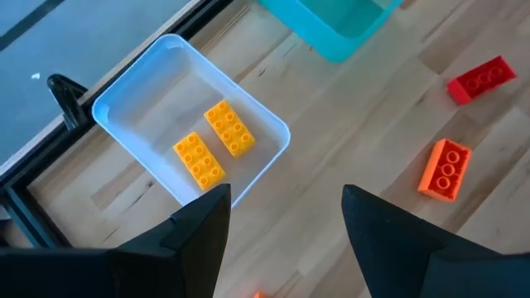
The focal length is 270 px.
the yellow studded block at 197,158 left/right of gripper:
left
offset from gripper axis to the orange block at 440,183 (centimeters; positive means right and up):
(18.7, -8.1)
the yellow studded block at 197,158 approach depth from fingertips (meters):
0.193
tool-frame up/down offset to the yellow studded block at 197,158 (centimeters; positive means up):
-5.8
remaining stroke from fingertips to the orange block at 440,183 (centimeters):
17.5
